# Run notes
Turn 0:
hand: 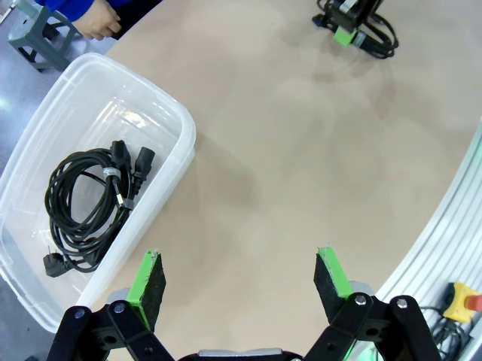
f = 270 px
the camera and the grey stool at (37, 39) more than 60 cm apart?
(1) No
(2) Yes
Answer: 2
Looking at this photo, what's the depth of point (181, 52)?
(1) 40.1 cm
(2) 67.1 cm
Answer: 1
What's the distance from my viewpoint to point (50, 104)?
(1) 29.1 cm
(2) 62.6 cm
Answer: 1
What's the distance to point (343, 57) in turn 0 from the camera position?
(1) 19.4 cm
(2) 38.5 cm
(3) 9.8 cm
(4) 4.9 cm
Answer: 2
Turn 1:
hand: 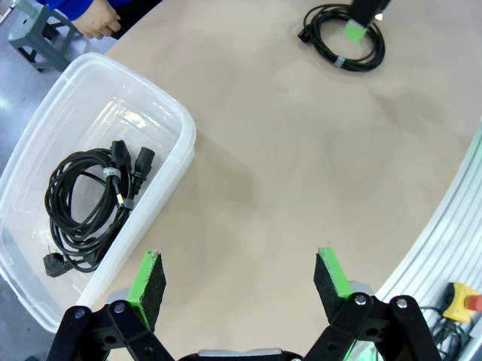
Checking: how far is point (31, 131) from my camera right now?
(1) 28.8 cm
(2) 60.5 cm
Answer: 1
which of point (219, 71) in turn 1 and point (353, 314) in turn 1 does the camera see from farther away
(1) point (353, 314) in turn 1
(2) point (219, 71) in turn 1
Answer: 2
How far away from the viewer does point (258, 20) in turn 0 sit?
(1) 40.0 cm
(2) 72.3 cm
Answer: 1
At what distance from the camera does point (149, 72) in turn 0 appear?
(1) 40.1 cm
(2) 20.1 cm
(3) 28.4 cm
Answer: 1
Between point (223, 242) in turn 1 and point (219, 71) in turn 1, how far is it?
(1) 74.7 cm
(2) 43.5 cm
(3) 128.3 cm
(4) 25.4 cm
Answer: 4
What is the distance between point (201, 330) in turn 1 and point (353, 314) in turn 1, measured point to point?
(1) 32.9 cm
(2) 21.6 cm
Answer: 1
